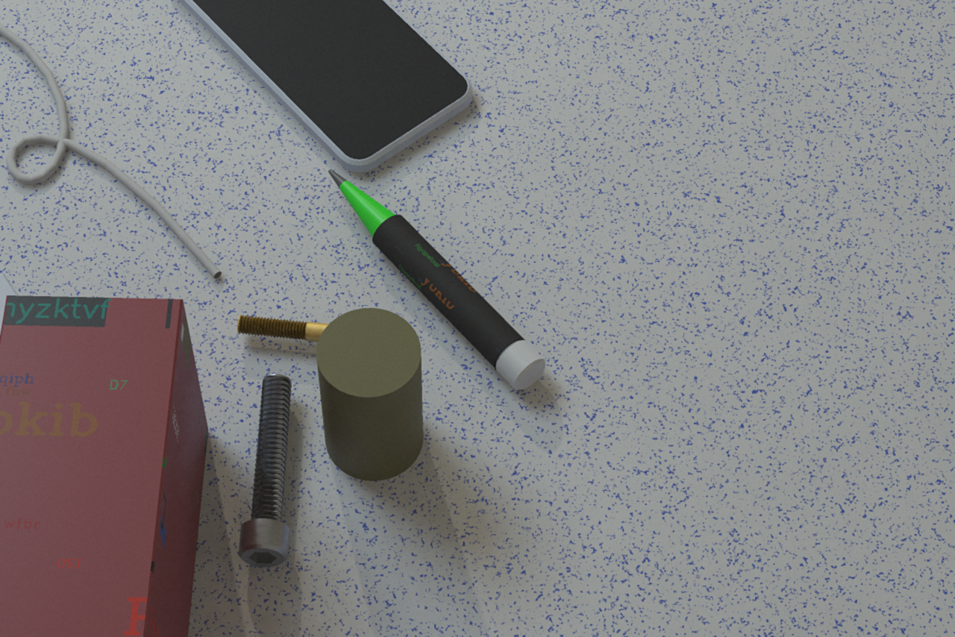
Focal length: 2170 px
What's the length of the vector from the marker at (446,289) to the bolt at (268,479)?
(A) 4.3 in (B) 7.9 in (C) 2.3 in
A
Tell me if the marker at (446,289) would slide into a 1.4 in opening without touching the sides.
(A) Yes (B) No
A
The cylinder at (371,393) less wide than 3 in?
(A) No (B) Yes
B
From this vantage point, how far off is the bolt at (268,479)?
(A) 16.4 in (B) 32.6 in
B
